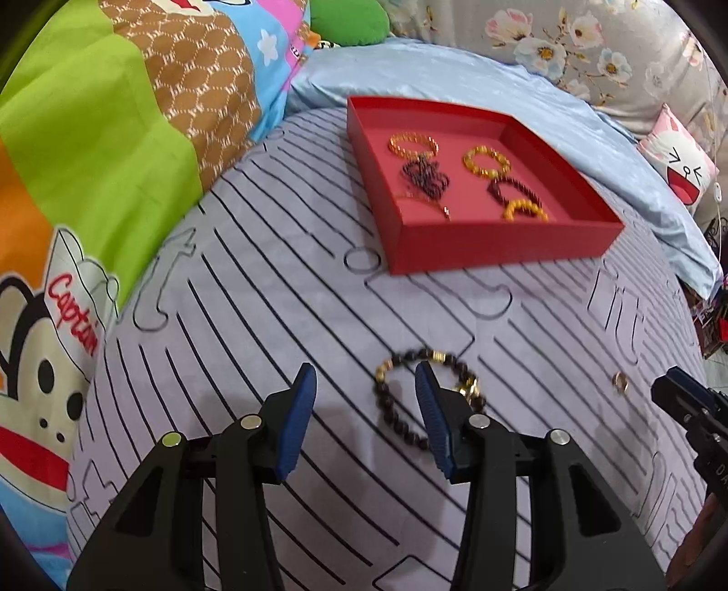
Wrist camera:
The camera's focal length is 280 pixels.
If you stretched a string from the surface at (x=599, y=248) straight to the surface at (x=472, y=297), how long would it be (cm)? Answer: 16.7
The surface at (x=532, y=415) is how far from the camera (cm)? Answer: 13.8
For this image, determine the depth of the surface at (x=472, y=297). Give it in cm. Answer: 18.0
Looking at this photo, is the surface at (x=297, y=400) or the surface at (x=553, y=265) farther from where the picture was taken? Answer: surface at (x=553, y=265)
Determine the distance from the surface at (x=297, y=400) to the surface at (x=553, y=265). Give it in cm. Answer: 22.9
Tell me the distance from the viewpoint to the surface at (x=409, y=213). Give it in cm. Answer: 22.1
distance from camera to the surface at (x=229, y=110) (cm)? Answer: 22.5
